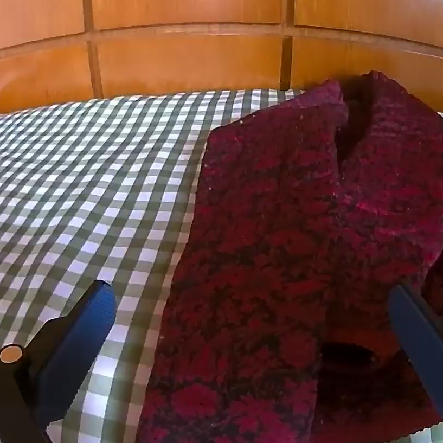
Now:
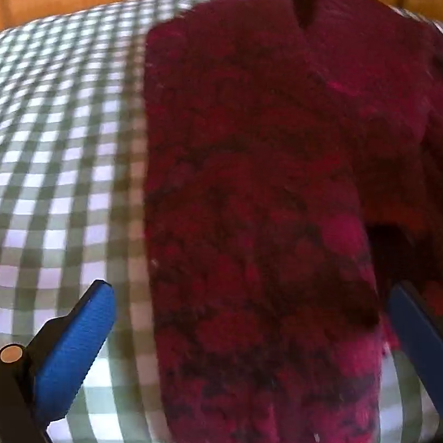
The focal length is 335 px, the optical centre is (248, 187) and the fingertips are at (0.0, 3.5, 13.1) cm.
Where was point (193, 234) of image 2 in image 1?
[193, 322]
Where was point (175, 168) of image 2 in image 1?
[198, 266]
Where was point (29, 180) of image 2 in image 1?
[85, 246]
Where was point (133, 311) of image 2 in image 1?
[138, 369]
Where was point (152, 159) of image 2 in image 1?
[186, 253]
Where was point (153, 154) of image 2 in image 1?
[188, 249]
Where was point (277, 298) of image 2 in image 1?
[232, 386]
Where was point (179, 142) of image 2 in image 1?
[210, 243]
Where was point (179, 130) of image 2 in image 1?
[213, 232]
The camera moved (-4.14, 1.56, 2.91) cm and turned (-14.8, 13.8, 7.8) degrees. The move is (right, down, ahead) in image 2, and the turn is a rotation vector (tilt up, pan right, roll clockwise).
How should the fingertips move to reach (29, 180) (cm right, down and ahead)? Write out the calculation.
In image 1: (85, 246)
Lens distortion: too large to triangulate
Depth by eye ≈ 21.8 cm
Right of the camera ≈ -17.0 cm
Down from the camera ≈ -0.5 cm
From the fingertips = (right, down, depth) − fingertips = (-17.0, -0.5, 21.8) − (0.0, 3.5, 13.1) = (-17.0, -4.0, 8.7) cm
Would closing now pinch that exact spot? no
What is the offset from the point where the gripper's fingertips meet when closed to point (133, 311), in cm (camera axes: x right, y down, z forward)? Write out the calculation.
In image 1: (138, 369)
Lens distortion: large, but it has little effect on this depth
Corrected for the turn = (138, 369) rotated by (14.8, -13.8, -7.8) degrees = (78, 299)
Shift in x = 78 − 133 = -55 px
Pixels from centre = 78 − 248 = -170 px
Depth = (focal length × move right − pixels from centre × move ahead) ÷ shift = (335 × (-4.14) − (-170) × 2.91) ÷ (-55) = (-1386.9 − (-494.7)) ÷ (-55) = -892.2 ÷ (-55) = 16.2 cm
Right of the camera ≈ -6.2 cm
Down from the camera ≈ 6.6 cm
From the fingertips = (right, down, depth) − fingertips = (-6.2, 6.6, 16.2) − (0.0, 3.5, 13.1) = (-6.2, 3.1, 3.1) cm
Would closing now pinch that exact spot? no
